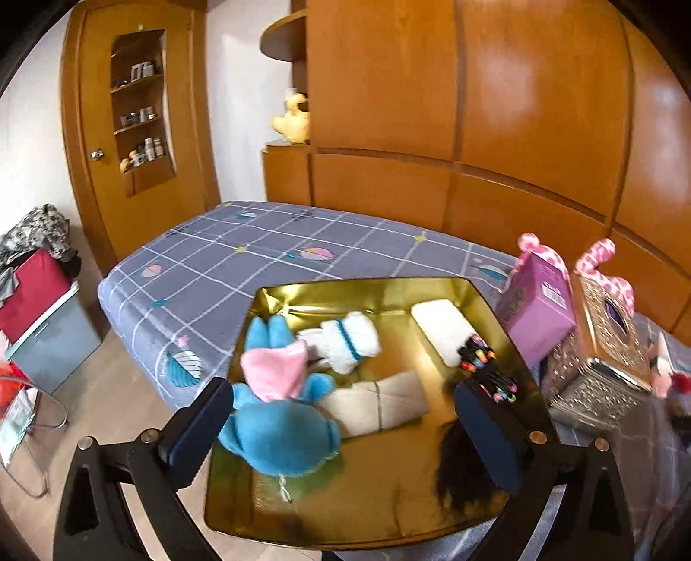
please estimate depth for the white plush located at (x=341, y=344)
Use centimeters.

About 24.5 centimeters from the camera.

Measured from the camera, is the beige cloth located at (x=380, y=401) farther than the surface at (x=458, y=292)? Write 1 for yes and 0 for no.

0

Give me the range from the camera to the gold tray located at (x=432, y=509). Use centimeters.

I'd say 15.7 centimeters.

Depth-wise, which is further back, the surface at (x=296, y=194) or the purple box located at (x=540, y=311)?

It's the surface at (x=296, y=194).

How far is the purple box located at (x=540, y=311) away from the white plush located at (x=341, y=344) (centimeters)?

approx 20.4 centimeters

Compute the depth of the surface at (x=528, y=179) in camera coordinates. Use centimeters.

The surface at (x=528, y=179) sits about 40.4 centimeters away.

